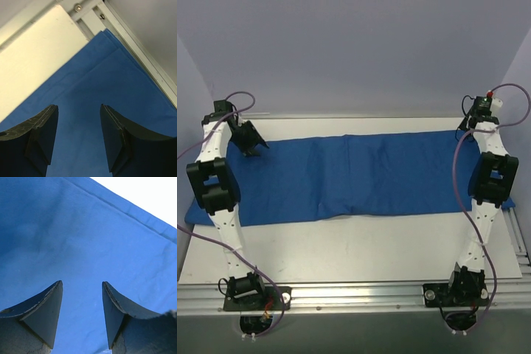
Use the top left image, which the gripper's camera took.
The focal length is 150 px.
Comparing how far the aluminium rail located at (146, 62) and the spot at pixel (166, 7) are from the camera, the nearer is the spot at pixel (166, 7).
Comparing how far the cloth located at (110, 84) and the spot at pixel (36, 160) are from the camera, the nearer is the spot at pixel (36, 160).
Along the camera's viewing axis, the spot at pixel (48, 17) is 19.6 centimeters out.
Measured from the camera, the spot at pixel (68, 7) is 20.3 centimeters away.
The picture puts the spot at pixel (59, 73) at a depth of 19.3 centimeters.
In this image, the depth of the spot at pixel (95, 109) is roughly 19.2 centimeters.
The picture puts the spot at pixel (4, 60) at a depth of 19.8 centimeters.
